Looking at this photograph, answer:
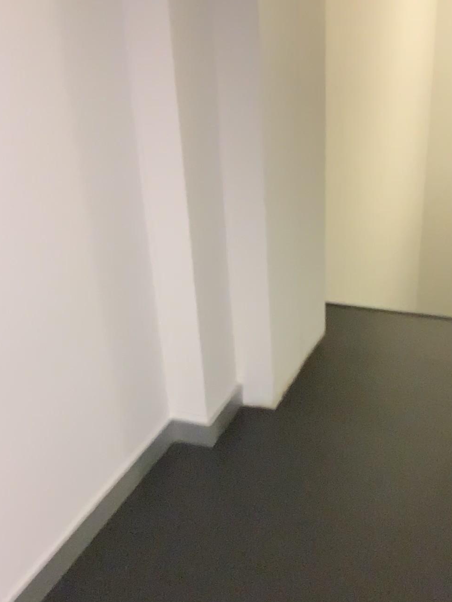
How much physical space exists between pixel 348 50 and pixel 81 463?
2.75 m

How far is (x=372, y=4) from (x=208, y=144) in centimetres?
226

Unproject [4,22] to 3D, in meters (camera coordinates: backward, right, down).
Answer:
(-1.47, -0.41, -0.52)

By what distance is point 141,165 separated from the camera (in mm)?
1888

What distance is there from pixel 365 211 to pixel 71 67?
3.00m

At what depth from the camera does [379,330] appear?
9.71 feet

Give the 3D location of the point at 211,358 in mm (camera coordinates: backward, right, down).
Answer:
(-2299, -44, 176)

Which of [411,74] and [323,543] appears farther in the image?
[411,74]

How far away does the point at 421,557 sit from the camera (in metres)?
1.80

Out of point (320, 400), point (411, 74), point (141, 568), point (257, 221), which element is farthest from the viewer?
point (411, 74)

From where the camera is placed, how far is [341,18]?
3549 millimetres

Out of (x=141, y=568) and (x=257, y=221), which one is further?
(x=257, y=221)

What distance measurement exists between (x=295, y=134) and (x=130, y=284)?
2.55 ft

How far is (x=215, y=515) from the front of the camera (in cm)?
200

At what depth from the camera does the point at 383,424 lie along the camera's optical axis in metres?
2.35

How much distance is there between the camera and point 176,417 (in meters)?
2.27

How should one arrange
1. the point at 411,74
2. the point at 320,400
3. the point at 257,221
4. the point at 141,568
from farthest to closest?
the point at 411,74, the point at 320,400, the point at 257,221, the point at 141,568

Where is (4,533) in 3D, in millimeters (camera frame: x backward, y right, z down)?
(-1625, -478, 504)

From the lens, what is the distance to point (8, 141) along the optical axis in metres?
1.51

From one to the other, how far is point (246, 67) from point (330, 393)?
3.58 feet

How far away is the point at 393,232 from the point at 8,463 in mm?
3503

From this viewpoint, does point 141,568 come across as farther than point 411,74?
No

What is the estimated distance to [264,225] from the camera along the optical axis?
2205 mm
